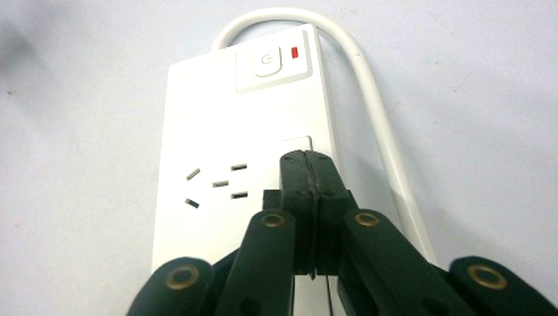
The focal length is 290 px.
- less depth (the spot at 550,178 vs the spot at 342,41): The spot at 550,178
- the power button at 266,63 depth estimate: 13.7 cm
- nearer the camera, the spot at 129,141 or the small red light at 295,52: The small red light at 295,52
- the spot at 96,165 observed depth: 18.7 cm
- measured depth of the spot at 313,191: 7.8 cm
